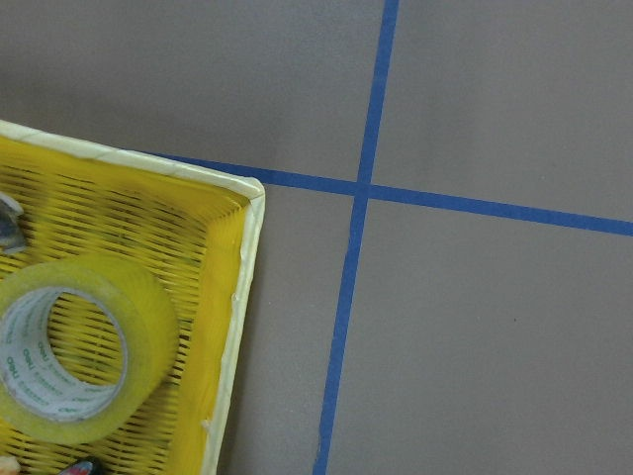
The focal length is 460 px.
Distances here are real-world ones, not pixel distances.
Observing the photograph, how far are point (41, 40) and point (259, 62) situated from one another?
0.153 meters

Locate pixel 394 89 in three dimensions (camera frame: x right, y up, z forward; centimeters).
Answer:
(5.5, 10.4, 32.5)

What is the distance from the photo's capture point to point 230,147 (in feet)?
1.065

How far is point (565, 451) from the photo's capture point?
343 millimetres

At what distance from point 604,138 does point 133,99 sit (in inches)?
13.40

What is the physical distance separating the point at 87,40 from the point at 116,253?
0.495ft

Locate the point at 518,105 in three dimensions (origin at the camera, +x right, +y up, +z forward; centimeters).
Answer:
(14.5, 9.4, 32.8)

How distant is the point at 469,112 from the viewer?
32.7 cm

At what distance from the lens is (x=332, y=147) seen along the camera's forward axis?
1.071ft

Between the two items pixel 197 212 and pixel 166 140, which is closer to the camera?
pixel 197 212

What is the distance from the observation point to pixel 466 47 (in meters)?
0.325

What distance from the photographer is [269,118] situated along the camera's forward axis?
12.77 inches

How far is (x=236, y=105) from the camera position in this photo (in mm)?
323

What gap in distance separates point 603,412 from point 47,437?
385 millimetres

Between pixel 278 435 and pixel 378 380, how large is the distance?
0.084m

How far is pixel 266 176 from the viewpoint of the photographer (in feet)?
1.068

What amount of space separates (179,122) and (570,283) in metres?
0.307

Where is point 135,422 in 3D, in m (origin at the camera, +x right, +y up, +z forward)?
(-0.128, -0.132, 0.322)

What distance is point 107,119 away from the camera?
32.2 cm

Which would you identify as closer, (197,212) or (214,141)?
(197,212)

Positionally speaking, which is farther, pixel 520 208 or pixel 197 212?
pixel 520 208
